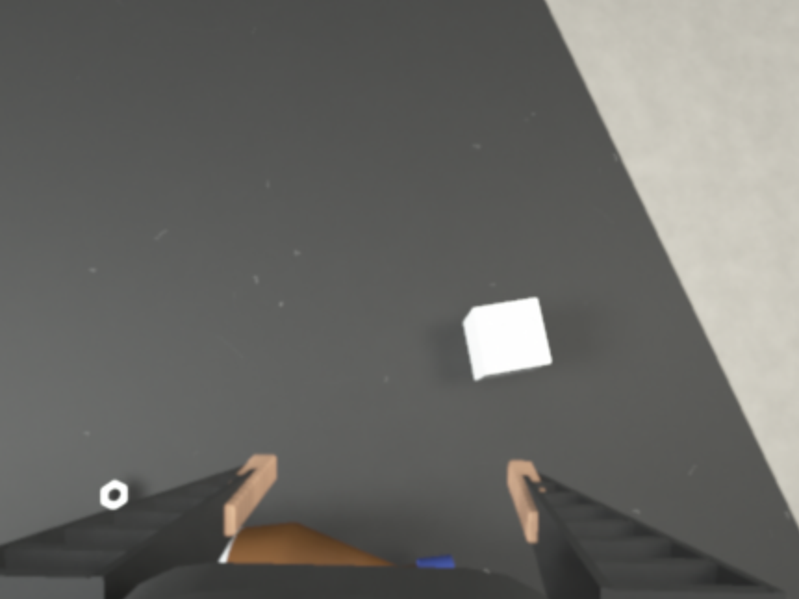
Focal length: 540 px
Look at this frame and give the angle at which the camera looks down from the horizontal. 76 deg
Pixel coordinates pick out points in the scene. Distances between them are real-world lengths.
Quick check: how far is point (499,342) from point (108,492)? 177mm
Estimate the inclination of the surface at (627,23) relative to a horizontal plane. 0 deg
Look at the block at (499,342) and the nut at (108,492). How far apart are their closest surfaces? 157mm
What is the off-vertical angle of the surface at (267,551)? 34 deg
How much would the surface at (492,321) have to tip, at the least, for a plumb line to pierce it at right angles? 0 deg
